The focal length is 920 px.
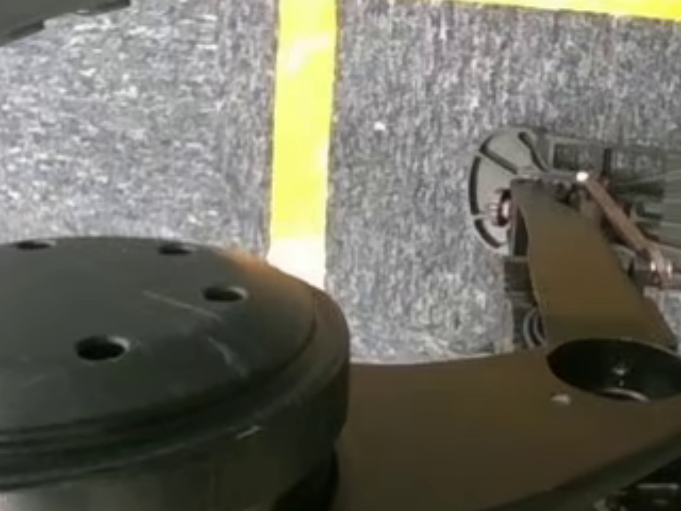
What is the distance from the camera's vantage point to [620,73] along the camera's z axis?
616mm

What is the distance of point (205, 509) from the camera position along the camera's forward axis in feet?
0.51

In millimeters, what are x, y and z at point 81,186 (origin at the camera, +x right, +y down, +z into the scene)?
(-257, -73, 993)

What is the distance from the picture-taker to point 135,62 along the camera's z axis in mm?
905

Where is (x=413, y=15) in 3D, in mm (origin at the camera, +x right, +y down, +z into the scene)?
(58, -187, 708)

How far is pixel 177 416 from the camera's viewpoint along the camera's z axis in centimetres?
15.4

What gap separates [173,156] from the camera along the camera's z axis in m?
0.91

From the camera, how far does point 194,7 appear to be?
84.5 centimetres

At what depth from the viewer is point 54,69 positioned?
0.97 meters

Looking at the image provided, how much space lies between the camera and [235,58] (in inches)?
32.71

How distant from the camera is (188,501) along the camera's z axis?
0.500ft
